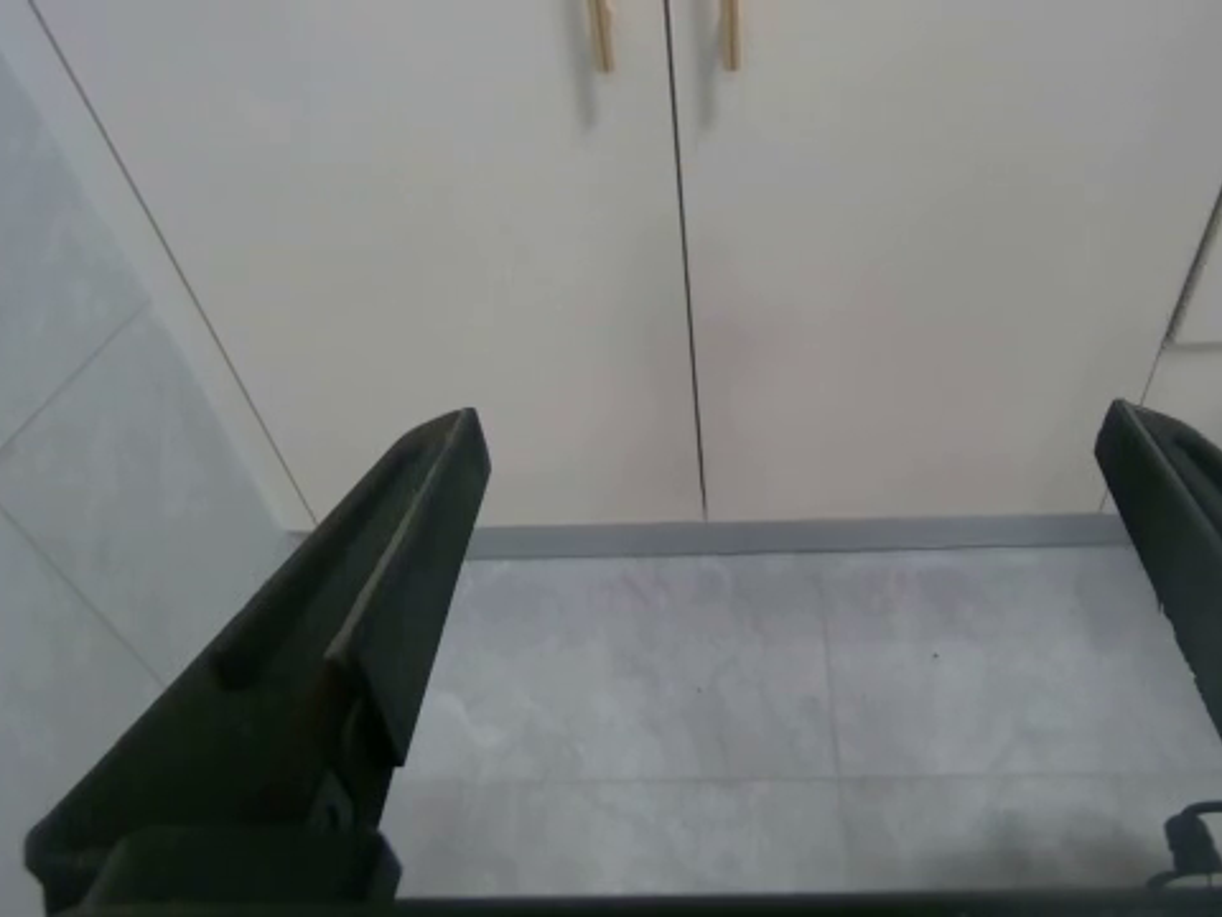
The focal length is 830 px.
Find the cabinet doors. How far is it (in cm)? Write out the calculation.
Location: (943, 230)
Endpoints: (688, 259), (1190, 259)
Size in the image = 1190 - 688 = 502 px
Real size ≈ 41.7 cm
Depth = focal length · real size / size in the image = 830 · 41.7 / 502 = 68.9 cm
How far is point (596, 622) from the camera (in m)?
0.960
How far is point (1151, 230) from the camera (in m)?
0.665
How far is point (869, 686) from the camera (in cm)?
88.5
